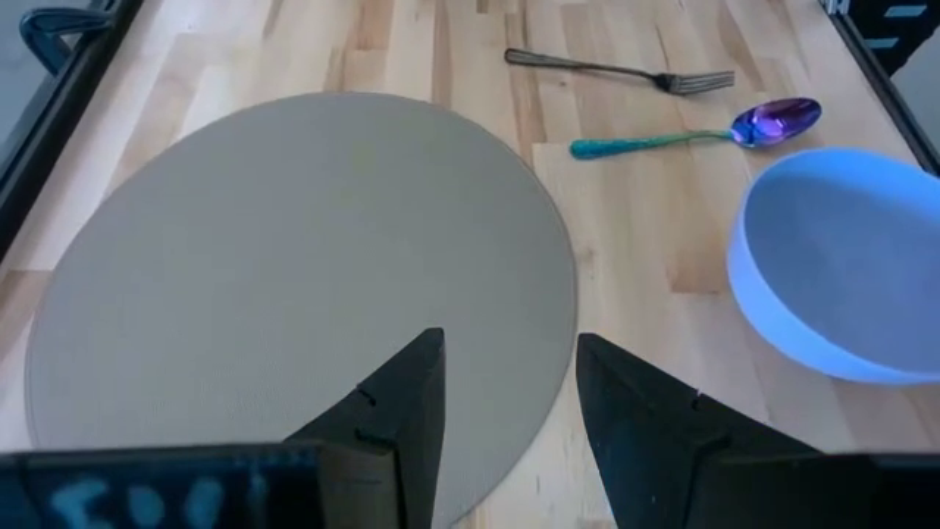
- L/R offset to the dark fork from the tips in centimetres?
- Right: 18.0cm.
- you're the gripper. is the bowl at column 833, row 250 less than 50cm from your fingertips? Answer yes or no.
- Yes.
- Figure out if the end effector must move up or down in its own image frame to point at the teal utensil.
- Up.
- hmm, the teal utensil... left of my hand or right?
- Right.
- From the hand camera, give the dark fork's vertical offset from the gripper centerline. Report lengths in centimetres.
- Up: 6.5cm.
